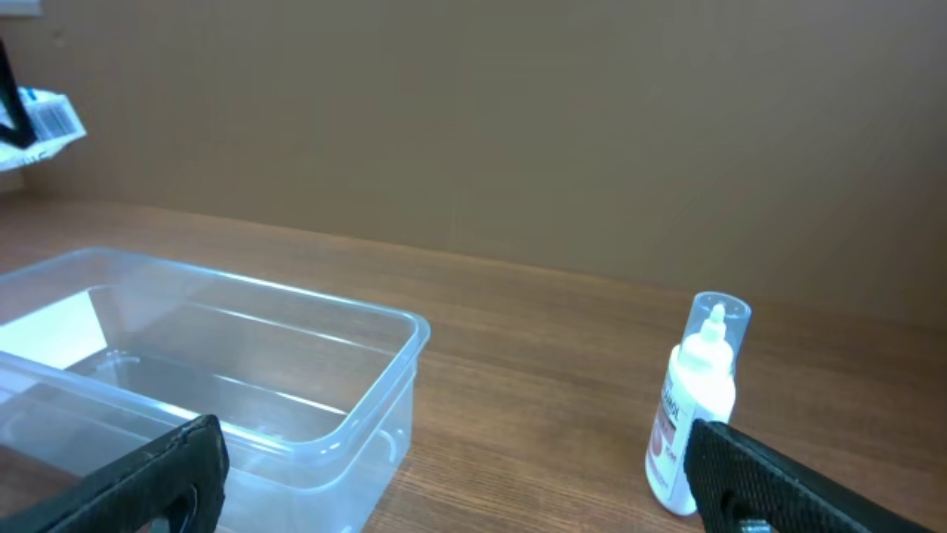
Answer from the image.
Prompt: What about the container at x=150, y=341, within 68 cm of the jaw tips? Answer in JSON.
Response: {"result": true}

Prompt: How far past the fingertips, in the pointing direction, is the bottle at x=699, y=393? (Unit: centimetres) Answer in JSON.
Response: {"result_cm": 14.2}

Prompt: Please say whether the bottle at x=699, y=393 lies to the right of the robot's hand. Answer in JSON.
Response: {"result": true}

